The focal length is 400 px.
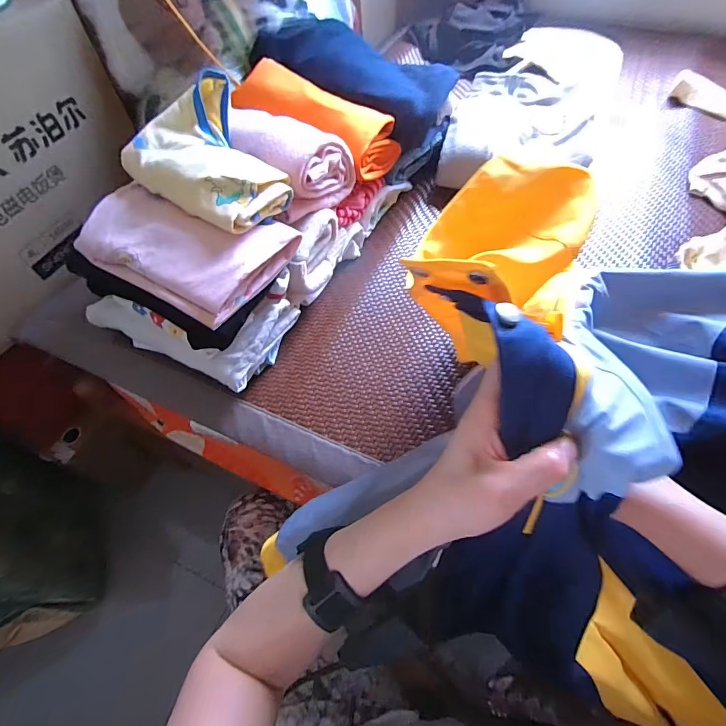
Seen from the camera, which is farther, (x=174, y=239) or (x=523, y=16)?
(x=523, y=16)

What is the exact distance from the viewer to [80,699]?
1.186m

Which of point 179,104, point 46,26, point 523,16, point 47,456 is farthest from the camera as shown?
point 523,16

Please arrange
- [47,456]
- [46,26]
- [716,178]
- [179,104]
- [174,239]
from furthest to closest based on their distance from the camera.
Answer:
[47,456], [716,178], [46,26], [179,104], [174,239]

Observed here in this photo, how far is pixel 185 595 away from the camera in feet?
4.379

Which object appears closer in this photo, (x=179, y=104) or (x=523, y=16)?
(x=179, y=104)

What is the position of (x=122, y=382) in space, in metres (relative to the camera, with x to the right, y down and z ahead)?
(-0.399, 0.033, 0.665)

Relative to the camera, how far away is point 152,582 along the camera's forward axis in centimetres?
123.1

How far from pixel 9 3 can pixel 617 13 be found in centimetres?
128.1

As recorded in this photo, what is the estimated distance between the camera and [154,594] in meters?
1.257

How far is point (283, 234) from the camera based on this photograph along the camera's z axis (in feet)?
1.363

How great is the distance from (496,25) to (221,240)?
36.27 inches

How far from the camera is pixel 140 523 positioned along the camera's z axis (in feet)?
3.424

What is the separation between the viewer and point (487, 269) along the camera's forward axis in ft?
0.783

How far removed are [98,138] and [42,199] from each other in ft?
0.395

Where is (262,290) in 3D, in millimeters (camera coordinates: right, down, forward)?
(-105, -76, 420)

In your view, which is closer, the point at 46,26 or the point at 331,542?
the point at 331,542

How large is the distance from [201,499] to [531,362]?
1.243m

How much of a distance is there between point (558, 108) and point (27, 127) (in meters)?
0.752

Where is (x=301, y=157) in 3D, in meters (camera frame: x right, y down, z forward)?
(-0.065, -0.216, 0.421)

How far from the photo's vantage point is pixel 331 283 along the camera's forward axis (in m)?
0.564

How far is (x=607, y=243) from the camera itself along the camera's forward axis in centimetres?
60.5

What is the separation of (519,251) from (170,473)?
3.344 feet
